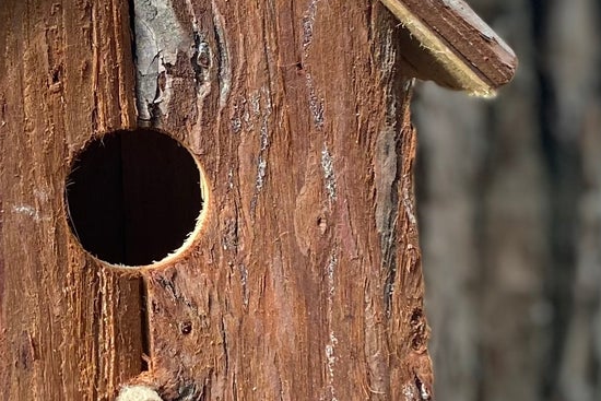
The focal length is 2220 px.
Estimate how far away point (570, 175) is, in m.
0.65
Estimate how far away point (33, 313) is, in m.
0.47
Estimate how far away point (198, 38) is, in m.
0.47
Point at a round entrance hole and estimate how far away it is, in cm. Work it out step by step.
Position in the image: (134, 197)
Opposite edges: (82, 246), (187, 149)
Span in the image = sqrt((187 - 82)^2 + (246 - 149)^2) = 143 px
Physical span: about 3.4 cm
Depth = focal length * physical span / span in the image = 2220 * 3.4 / 143 = 52.8 cm
